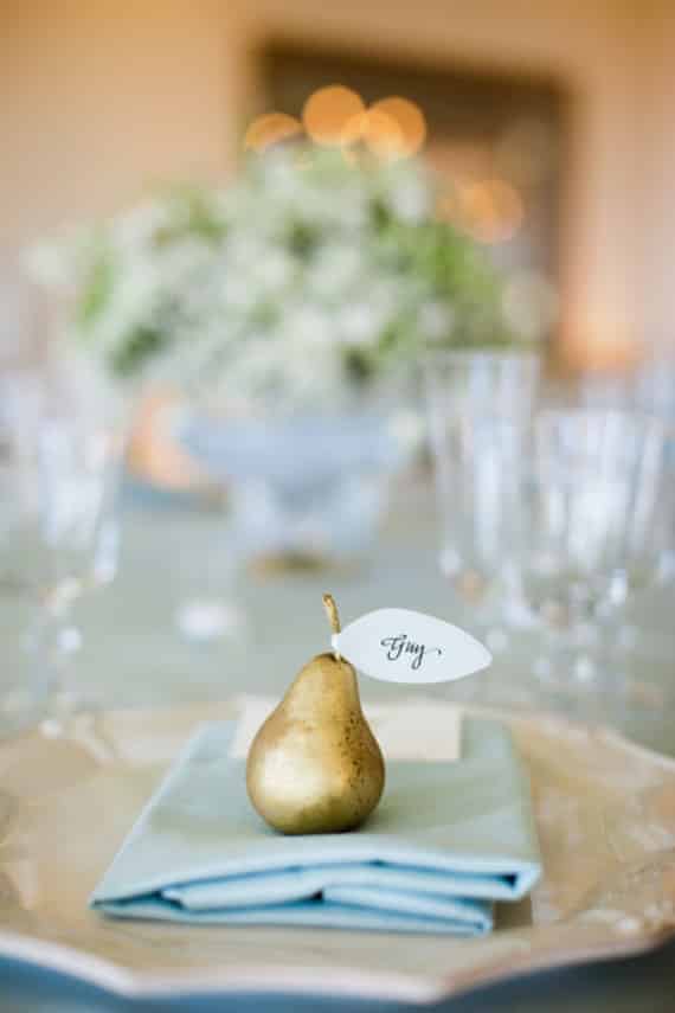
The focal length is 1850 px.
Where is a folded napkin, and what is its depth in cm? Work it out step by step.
Location: (333, 874)
Edge pixels: (113, 864), (535, 835)
Apparent size = √((535 − 113)² + (864 − 835)²) = 423 px
Real size ≈ 16.9 cm
Depth = focal length × real size / apparent size = 1850 × 16.9 / 423 = 73.9 cm
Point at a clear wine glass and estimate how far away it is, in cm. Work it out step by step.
Location: (476, 467)
Edge pixels: (479, 353), (493, 649)
Apparent size = √((493 − 479)² + (649 − 353)²) = 296 px
Real size ≈ 18.4 cm
Depth = focal length × real size / apparent size = 1850 × 18.4 / 296 = 115.0 cm
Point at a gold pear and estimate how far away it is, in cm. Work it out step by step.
Location: (317, 751)
Edge pixels: (306, 832), (329, 595)
Apparent size = √((329 − 306)² + (832 − 595)²) = 238 px
Real size ≈ 9.9 cm
Depth = focal length × real size / apparent size = 1850 × 9.9 / 238 = 77.0 cm
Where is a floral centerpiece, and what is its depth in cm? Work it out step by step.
Location: (281, 319)
Edge pixels: (39, 276), (508, 340)
Apparent size = √((508 − 39)² + (340 − 276)²) = 473 px
Real size ≈ 38.8 cm
Depth = focal length × real size / apparent size = 1850 × 38.8 / 473 = 151.8 cm
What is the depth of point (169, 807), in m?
0.792
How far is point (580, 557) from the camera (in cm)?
106.6
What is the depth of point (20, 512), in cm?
123.2
